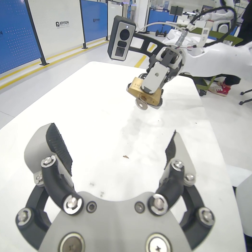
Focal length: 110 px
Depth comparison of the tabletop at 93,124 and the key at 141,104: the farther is the tabletop.
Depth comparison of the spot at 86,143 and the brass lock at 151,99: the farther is the spot at 86,143.
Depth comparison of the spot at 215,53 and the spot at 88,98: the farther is the spot at 88,98.
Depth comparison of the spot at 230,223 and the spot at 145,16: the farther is the spot at 145,16.
